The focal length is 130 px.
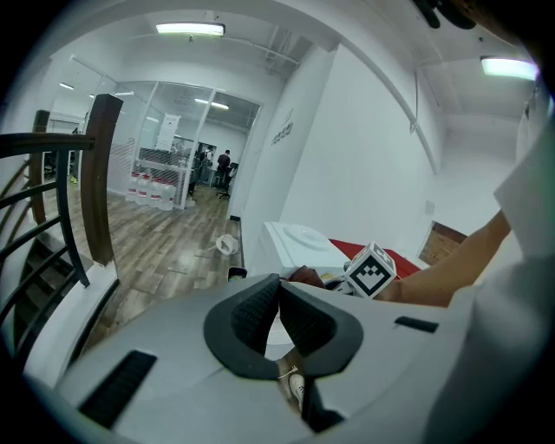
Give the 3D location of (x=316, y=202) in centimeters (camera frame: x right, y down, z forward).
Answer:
(22.8, -9.6, 75.6)

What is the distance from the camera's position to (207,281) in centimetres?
104.3

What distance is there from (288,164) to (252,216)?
2.740 ft

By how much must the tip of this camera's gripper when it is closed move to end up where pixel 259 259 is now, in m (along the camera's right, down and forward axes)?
(-0.073, 0.096, 0.349)

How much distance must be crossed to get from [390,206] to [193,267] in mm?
1999

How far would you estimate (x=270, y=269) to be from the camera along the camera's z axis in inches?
13.63

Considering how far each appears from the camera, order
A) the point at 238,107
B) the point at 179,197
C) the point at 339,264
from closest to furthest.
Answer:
the point at 339,264 < the point at 179,197 < the point at 238,107

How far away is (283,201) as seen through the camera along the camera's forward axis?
0.731 m

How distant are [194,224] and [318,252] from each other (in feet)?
6.916

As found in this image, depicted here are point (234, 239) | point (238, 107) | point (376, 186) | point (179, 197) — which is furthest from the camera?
point (238, 107)

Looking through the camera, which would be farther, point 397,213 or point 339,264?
point 397,213

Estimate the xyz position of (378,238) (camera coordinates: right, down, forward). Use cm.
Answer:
(100.1, 19.4, 110.6)

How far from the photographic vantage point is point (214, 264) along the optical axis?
1.292m

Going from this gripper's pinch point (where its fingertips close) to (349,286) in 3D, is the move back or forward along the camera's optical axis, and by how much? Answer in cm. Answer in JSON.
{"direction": "forward", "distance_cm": 10.1}

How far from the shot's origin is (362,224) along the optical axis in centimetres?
95.2

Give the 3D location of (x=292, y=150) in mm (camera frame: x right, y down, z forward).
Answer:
(94, -430, 766)

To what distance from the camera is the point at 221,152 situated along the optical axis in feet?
13.620

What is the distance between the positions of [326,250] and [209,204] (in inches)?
127.67

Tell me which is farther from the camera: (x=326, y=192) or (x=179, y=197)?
(x=179, y=197)

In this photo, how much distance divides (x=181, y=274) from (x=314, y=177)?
1.341 meters

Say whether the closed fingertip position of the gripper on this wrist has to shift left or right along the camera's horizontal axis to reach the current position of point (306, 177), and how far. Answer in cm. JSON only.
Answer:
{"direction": "right", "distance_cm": 14.9}

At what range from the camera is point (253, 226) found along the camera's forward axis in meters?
1.299

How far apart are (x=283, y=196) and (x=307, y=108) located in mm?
604

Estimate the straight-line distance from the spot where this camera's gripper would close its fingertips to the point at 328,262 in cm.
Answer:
28.2

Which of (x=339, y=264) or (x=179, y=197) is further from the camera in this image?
(x=179, y=197)

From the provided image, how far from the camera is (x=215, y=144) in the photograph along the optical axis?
3.982 meters

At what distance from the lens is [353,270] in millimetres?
197
